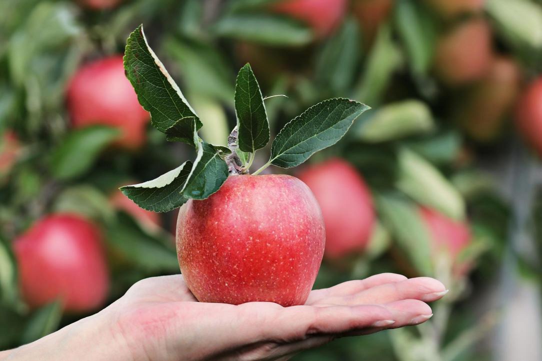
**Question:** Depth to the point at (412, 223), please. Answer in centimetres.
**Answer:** 83.5

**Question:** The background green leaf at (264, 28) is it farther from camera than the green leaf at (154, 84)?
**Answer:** yes

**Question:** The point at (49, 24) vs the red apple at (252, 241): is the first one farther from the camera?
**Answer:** yes

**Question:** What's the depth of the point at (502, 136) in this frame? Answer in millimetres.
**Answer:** 964

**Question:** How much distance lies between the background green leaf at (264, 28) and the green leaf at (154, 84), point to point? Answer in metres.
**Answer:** 0.321

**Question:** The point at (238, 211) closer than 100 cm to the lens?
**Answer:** yes

